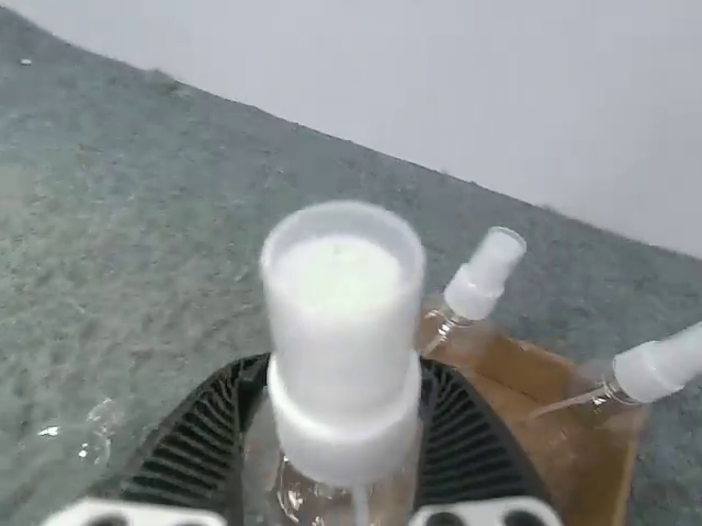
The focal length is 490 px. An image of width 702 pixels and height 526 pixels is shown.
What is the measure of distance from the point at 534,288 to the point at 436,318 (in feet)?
0.616

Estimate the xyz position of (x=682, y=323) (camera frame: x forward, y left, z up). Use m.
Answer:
(0.430, -0.280, -0.052)

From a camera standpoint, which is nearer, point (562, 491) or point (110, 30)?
point (562, 491)

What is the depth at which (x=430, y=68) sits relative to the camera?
1.629 feet

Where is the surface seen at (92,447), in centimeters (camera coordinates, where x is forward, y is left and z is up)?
(33.0, 17.8, -12.2)

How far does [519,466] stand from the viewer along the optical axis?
0.275ft

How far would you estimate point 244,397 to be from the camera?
0.351 feet

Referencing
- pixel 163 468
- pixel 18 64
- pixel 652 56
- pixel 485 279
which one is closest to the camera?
pixel 163 468

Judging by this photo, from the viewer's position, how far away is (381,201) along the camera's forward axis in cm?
51.6

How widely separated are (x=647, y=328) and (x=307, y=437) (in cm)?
41.3

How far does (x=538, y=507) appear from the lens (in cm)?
7.6

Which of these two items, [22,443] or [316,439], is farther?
[22,443]

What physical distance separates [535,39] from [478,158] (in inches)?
5.57

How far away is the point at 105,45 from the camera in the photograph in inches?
25.82

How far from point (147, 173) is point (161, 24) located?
0.220m

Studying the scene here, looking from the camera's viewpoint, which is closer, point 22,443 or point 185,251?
point 22,443

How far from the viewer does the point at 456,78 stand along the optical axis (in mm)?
493

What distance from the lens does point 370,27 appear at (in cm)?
49.0

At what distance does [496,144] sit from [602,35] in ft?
0.477

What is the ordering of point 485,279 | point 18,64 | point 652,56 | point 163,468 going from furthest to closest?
point 18,64 → point 652,56 → point 485,279 → point 163,468

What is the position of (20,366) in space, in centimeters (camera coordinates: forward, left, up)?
(36.4, 25.0, -7.5)

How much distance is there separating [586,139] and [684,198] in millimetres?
106

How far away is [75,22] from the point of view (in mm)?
652
